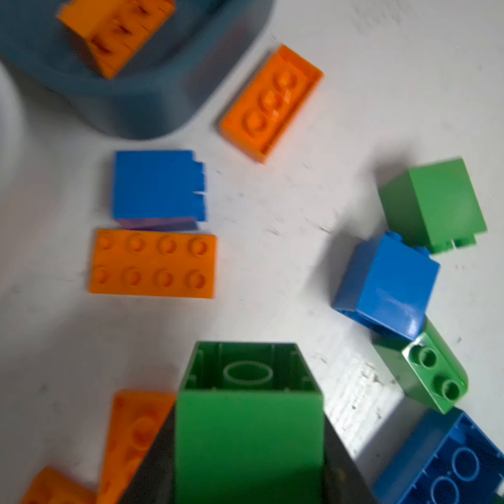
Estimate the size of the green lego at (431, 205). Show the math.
True size: about 4.2 cm
Endpoints: (420, 166), (444, 250)
Size in pixels = sqrt((444 - 420)^2 + (250 - 166)^2) = 87 px
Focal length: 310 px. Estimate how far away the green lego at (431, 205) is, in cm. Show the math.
Depth = focal length * true size / size in pixels = 310 * 4.2 / 87 = 15.0 cm
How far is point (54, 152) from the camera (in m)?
0.179
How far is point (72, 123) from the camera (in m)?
0.184
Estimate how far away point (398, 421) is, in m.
0.167
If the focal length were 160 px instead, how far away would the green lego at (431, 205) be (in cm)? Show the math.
Depth = focal length * true size / size in pixels = 160 * 4.2 / 87 = 7.7 cm
